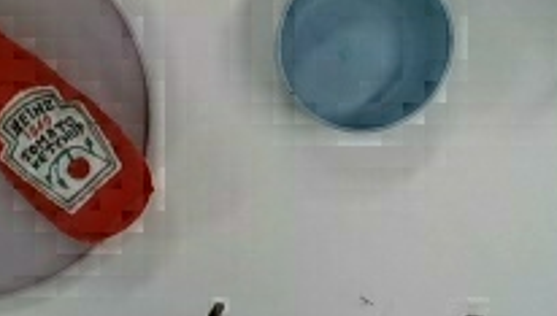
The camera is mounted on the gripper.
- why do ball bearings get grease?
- Grease cuts friction and wear between the balls and races, and helps keep out dirt and moisture.
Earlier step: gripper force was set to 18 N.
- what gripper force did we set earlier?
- Gripper force was set to 18 N.
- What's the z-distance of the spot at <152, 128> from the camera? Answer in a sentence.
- That's 55.0 centimeters.
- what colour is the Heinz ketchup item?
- red
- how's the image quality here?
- It's low-res and soft, with visible blocky compression artifacts.
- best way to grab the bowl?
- pinch it by the rim
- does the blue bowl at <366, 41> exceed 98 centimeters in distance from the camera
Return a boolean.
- False
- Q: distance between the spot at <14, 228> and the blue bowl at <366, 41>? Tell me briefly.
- Looks like 26.3 centimeters.
